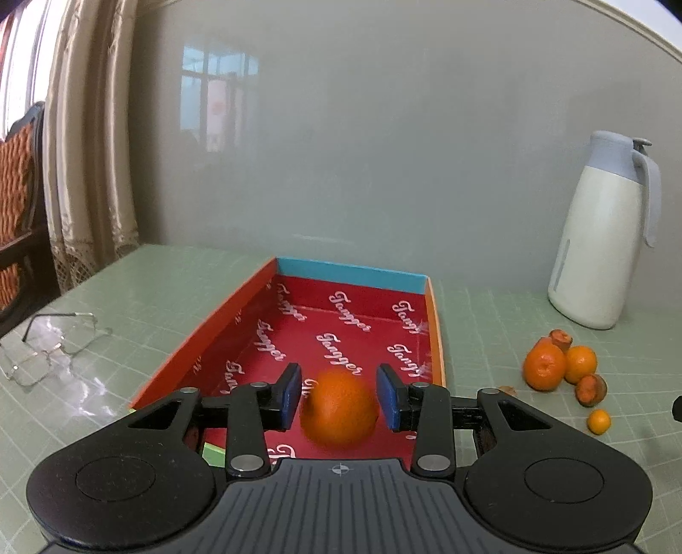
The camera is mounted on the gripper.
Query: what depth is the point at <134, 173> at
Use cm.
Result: 53.4 cm
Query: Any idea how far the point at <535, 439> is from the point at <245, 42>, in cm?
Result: 59.9 cm
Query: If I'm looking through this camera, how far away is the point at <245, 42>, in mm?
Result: 391 mm
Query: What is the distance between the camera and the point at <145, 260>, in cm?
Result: 46.4 cm
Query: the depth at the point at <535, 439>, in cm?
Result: 6.2 cm
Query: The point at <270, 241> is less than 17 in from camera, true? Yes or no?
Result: no
